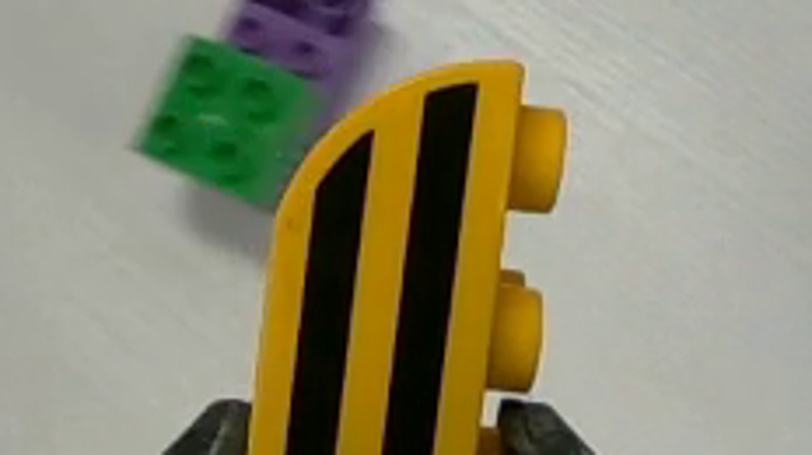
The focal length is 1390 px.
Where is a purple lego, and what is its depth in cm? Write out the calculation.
Pixel: (299, 19)
Endpoints: (240, 6), (360, 63)
Apparent span = √((360 − 240)² + (63 − 6)²) = 133 px
Real span ≈ 3.3 cm
Depth = focal length × real span ÷ apparent span = 1390 × 3.3 ÷ 133 = 34.5 cm
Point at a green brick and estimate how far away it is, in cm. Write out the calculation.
Pixel: (229, 124)
Endpoints: (204, 183), (256, 61)
Apparent span = √((256 − 204)² + (183 − 61)²) = 133 px
Real span ≈ 3.1 cm
Depth = focal length × real span ÷ apparent span = 1390 × 3.1 ÷ 133 = 32.4 cm
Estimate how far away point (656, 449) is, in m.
0.33
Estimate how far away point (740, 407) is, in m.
0.33
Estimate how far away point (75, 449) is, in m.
0.35
